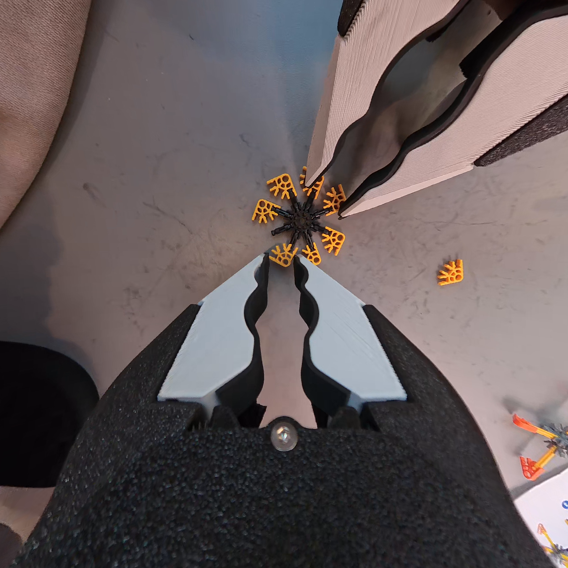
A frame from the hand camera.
Looking at the point at (154, 36) and the white printed sheet at (544, 516), what sits nearer the lens is the point at (154, 36).
Measured in 3D, the distance from the white printed sheet at (544, 516) to the hub at (302, 219) is thirty-two centimetres.
The depth of the hub at (302, 219) is fifteen centimetres.
The depth at the point at (238, 372) is seven centimetres.
Of the point at (334, 77) and the point at (432, 406), the one with the larger depth is the point at (334, 77).
In this image, the depth of the point at (492, 258) is roughly sixteen centimetres.
Seen from the camera, the point at (11, 425) lies at a depth of eighteen centimetres.
